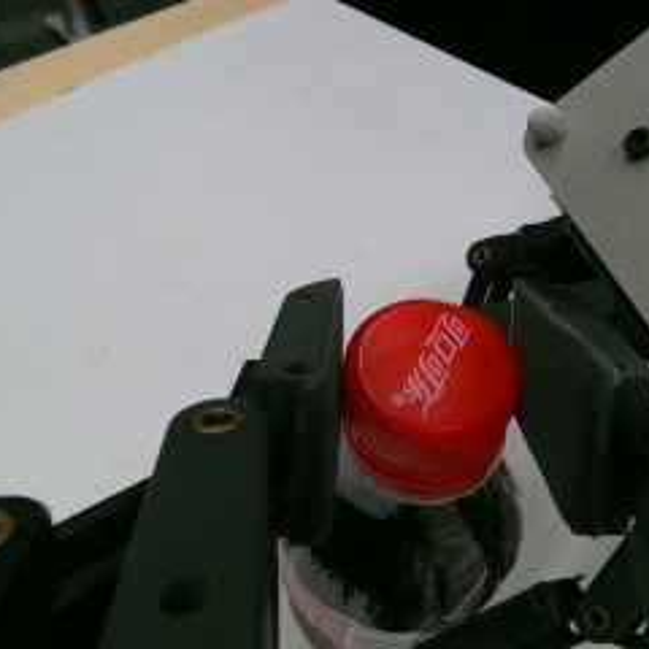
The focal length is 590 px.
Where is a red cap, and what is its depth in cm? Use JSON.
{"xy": [428, 393], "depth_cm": 10.2}
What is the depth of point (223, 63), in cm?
47.0
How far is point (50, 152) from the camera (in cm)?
38.9
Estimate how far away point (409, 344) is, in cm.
10.7
